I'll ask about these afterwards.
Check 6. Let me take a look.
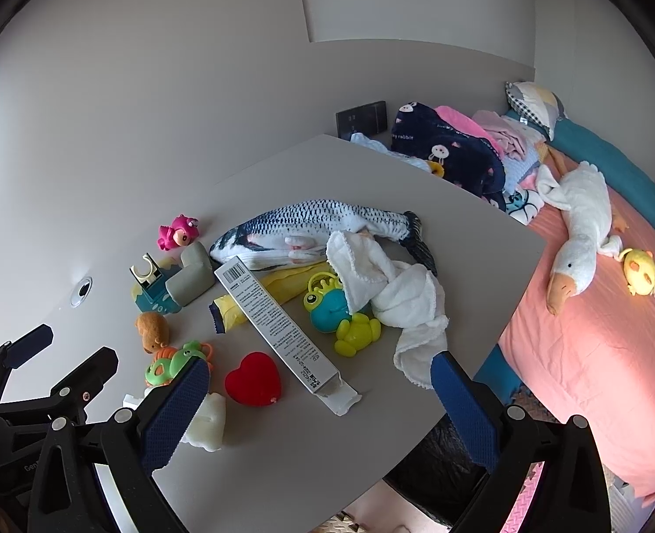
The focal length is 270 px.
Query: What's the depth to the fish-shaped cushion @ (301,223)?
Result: roughly 273 mm
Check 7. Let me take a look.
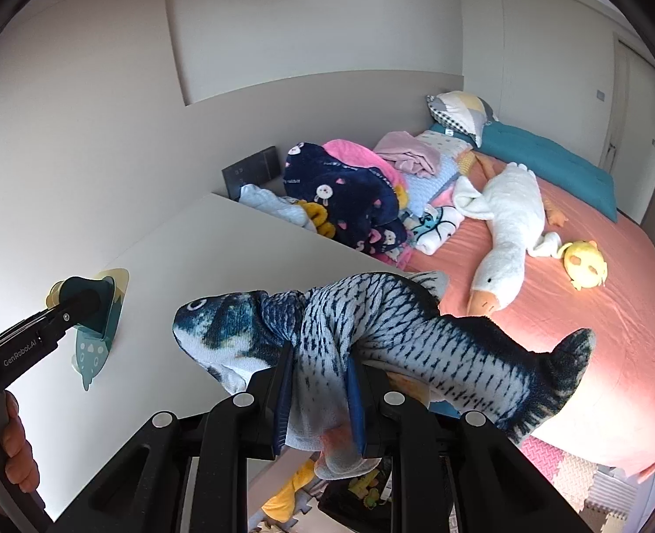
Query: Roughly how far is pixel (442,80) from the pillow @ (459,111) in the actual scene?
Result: roughly 430 mm
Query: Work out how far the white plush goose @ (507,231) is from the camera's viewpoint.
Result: roughly 694 mm
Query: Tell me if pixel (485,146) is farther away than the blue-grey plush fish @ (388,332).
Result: yes
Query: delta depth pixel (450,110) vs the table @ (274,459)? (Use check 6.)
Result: roughly 397 mm
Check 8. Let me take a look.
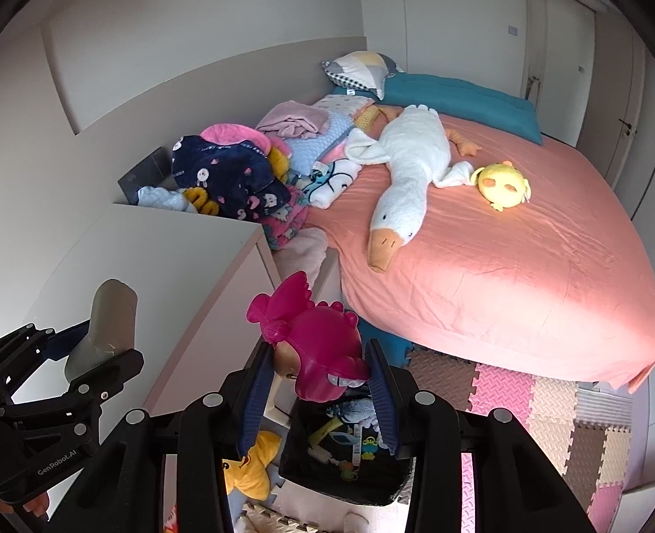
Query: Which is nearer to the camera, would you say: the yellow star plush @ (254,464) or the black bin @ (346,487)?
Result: the black bin
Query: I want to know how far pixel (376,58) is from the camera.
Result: roughly 1400 mm
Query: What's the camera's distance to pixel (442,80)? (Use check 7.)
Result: roughly 1463 mm
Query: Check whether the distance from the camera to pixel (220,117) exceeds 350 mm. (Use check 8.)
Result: yes
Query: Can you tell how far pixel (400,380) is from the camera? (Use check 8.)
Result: roughly 86 mm
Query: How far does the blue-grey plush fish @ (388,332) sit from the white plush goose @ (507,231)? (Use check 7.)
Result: roughly 801 mm
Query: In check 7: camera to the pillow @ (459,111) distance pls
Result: roughly 1298 mm
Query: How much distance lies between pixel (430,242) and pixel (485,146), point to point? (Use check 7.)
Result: roughly 1135 mm
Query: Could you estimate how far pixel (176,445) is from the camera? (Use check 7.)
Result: roughly 55 mm
